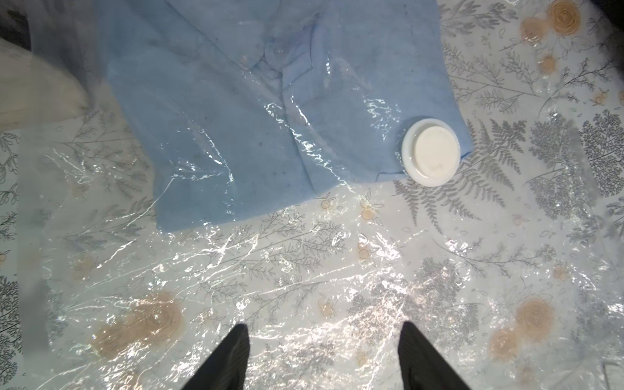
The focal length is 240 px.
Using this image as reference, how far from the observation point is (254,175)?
0.751ft

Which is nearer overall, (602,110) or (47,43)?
(47,43)

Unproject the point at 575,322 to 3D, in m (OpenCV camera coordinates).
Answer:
(0.265, 0.120, 0.231)

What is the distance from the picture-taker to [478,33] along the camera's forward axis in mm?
244

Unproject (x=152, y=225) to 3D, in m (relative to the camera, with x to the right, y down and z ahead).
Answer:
(-0.144, 0.026, 0.224)

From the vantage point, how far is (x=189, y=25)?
9.20 inches

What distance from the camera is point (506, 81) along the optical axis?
242 millimetres

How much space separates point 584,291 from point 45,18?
565mm

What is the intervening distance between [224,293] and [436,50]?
0.30 meters

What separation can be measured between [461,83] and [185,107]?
0.890 feet

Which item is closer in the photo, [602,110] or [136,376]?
[136,376]

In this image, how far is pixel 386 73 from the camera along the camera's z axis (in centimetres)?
23.8

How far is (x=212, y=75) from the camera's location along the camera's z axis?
0.761 feet

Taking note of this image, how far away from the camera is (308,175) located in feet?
0.76

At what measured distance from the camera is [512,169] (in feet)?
0.78

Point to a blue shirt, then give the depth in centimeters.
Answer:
(271, 95), 23.3 centimeters

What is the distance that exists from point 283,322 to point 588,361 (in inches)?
12.05
